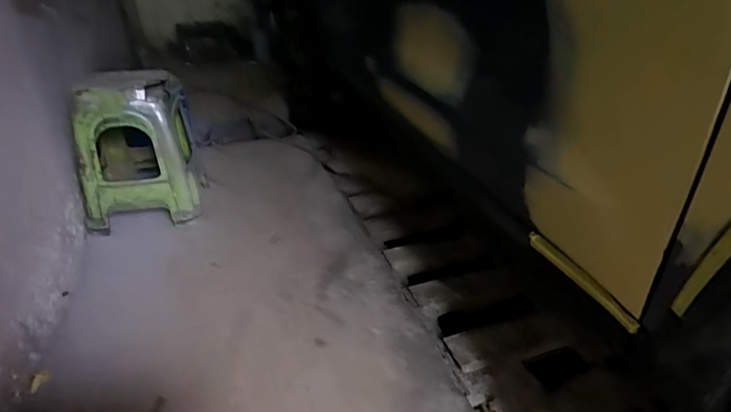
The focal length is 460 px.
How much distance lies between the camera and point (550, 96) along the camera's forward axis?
70.3 centimetres

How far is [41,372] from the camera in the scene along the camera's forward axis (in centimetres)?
110.2

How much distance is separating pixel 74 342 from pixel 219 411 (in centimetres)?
47.0

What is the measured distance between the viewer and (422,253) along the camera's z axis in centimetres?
154.8

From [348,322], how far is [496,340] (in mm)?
399

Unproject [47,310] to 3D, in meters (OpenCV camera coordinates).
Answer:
(-0.838, 0.276, 1.215)

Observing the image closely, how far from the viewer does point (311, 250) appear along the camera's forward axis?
1671 mm

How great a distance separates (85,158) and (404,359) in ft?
3.79

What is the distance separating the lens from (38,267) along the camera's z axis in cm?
122.4

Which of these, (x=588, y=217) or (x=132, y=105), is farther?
(x=132, y=105)

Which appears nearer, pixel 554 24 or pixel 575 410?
pixel 554 24

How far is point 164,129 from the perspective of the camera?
4.893ft

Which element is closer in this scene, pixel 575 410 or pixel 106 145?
pixel 575 410

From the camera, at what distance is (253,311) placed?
1.25m

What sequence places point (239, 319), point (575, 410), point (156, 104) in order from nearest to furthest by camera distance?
point (575, 410)
point (239, 319)
point (156, 104)

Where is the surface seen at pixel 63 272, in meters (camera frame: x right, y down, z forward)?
(-0.903, 0.200, 1.383)

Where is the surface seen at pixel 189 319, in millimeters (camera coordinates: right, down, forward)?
(-470, 303, 1232)

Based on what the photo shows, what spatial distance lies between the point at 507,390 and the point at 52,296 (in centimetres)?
122.4

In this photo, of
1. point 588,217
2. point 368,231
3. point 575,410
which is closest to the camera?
point 588,217

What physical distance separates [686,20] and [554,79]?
6.81 inches

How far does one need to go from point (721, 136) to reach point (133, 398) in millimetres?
1185

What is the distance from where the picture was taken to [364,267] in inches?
57.30

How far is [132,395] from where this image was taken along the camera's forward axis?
3.495ft
